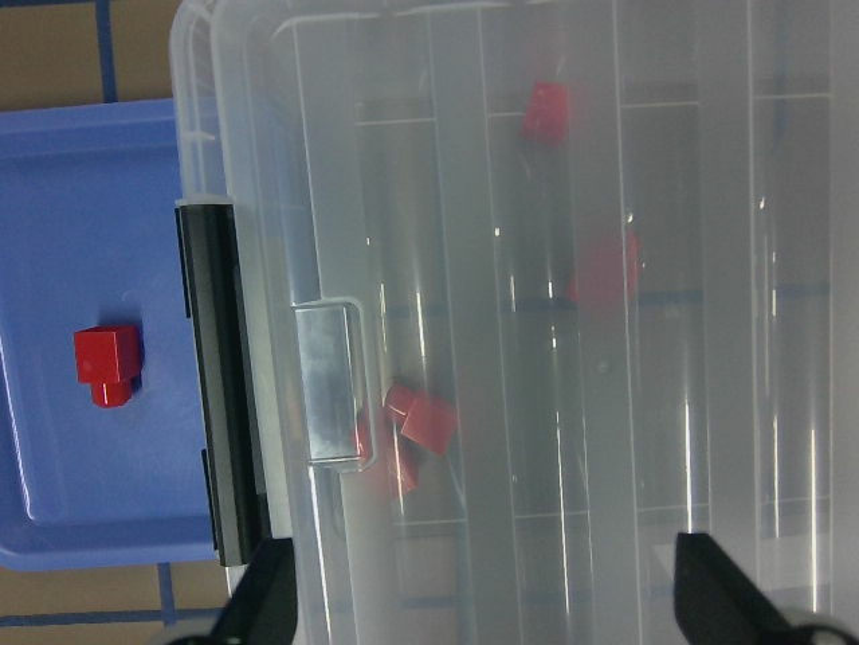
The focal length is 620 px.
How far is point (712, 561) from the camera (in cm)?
13.0
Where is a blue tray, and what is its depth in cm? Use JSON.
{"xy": [102, 487], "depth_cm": 48.3}
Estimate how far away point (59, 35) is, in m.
0.443
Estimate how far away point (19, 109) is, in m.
0.449
